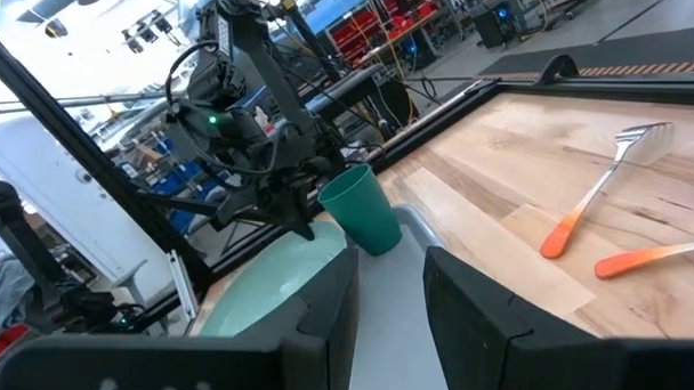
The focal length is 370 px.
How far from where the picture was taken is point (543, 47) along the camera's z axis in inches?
170.53

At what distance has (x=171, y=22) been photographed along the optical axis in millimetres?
4858

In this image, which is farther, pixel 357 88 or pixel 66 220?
pixel 66 220

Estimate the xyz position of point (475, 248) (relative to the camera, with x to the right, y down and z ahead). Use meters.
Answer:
(0.138, 0.057, 0.391)

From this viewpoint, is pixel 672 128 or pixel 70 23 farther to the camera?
pixel 70 23

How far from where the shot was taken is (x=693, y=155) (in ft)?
1.05

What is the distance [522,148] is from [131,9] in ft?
18.20

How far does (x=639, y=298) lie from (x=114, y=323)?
100.4 cm

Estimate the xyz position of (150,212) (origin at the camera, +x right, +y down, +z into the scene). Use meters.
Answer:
(-0.406, 0.037, 0.768)

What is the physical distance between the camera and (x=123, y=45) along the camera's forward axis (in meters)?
4.70

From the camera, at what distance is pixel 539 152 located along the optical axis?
479 millimetres

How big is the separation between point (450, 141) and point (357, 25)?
15.200ft

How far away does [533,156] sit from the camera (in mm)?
478

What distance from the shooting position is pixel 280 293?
0.56 meters

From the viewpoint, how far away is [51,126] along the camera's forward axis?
67.1 centimetres

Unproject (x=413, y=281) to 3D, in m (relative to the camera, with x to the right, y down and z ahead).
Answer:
(0.074, 0.095, 0.405)

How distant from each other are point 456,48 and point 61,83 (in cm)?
531.1

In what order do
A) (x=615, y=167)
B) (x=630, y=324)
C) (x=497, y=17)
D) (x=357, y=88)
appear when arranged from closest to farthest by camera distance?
(x=630, y=324) → (x=615, y=167) → (x=357, y=88) → (x=497, y=17)

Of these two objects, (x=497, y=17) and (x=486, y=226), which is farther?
(x=497, y=17)

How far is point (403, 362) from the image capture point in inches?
12.55

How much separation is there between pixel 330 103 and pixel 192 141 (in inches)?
34.71

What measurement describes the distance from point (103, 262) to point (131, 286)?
7.163 feet

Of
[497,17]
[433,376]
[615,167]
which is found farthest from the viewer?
[497,17]
